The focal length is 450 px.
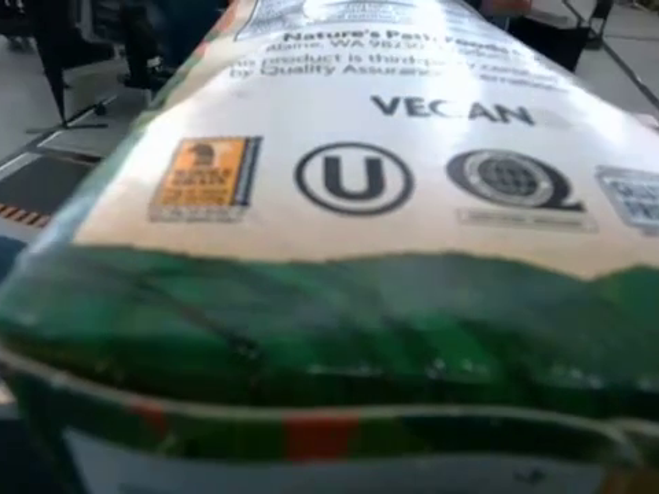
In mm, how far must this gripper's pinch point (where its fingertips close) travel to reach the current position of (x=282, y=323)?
66

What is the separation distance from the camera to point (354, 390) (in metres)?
0.042

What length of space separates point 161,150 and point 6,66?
4342 mm

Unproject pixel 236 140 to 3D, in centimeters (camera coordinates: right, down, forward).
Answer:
(-1.4, -1.6, 6.5)

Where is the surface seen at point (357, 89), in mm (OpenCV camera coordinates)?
(5, -27, 75)

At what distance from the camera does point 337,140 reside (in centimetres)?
6.5

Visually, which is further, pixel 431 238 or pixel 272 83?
pixel 272 83

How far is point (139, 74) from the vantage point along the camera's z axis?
0.958 metres

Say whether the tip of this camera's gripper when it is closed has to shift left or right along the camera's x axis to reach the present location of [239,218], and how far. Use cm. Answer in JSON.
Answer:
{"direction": "left", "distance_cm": 1.8}

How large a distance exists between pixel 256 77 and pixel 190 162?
2.6 cm

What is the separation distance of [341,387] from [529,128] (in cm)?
5.4

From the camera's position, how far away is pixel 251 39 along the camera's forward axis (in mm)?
92

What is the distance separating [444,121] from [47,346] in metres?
0.062

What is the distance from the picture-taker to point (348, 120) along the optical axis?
0.069m

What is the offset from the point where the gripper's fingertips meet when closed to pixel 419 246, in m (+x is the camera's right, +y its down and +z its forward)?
(0.004, -0.018, -0.056)

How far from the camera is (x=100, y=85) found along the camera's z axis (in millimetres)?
3557

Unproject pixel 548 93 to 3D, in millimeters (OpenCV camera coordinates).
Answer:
(39, -28, 80)

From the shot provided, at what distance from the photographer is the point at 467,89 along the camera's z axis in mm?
78

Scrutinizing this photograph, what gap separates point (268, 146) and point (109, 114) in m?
3.795

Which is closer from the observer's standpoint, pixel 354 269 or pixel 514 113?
pixel 354 269

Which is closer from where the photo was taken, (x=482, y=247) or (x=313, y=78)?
(x=482, y=247)

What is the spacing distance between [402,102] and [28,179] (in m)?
3.024

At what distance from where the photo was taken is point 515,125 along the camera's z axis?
7.2 cm

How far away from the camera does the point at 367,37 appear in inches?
3.55
